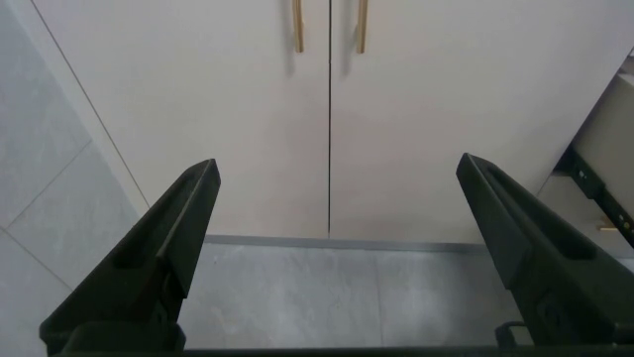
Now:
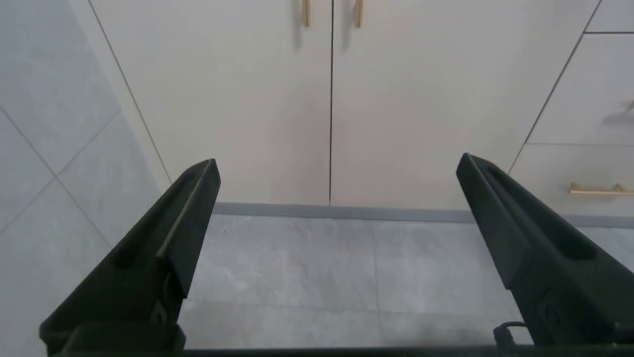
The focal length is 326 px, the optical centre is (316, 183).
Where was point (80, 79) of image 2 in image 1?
[37, 113]
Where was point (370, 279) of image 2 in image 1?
[374, 320]
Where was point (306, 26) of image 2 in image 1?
[299, 51]
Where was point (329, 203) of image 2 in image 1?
[328, 236]
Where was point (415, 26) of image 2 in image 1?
[428, 50]
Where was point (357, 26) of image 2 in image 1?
[359, 51]
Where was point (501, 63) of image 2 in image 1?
[527, 91]
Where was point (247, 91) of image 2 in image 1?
[233, 122]
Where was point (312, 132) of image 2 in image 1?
[308, 164]
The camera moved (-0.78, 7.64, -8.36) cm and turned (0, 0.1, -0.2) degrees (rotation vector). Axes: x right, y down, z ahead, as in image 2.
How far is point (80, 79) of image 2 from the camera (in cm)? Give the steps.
In image 1: (37, 113)
Lens distortion: small
Without the rotation = (37, 113) rotated by (0, -0.1, 0.2) degrees = (36, 112)
Shift in x = 36 − 80 = -44 px
Pixels from centre = 36 − 316 = -280 px
Depth = (focal length × move right − pixels from centre × move ahead) / shift = (326 × (-0.78) − (-280) × (-8.36)) / (-44) = (-254.28 − 2340.8) / (-44) = -2595.08 / (-44) = 59.0 cm
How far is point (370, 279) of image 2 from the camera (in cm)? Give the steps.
In image 1: (374, 320)
Lens distortion: small
Without the rotation = (374, 320) rotated by (0, -0.1, 0.2) degrees = (373, 320)
Shift in y = 320 − 279 = 41 px
Pixels from centre = 320 − 183 = 137 px
Depth = (focal length × move down − pixels from centre × move ahead) / shift = (326 × 7.64 − 137 × (-8.36)) / 41 = (2490.64 − (-1145.32)) / 41 = 3635.96 / 41 = 88.7 cm
